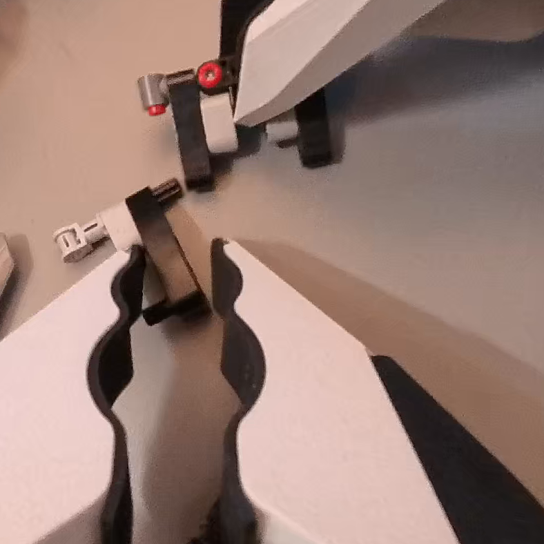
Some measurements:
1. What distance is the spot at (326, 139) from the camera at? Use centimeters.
15.2
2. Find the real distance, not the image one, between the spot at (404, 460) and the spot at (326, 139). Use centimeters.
9.5
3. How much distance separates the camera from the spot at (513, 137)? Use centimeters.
15.9
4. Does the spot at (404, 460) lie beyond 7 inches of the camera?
nope
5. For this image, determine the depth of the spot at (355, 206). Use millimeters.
156
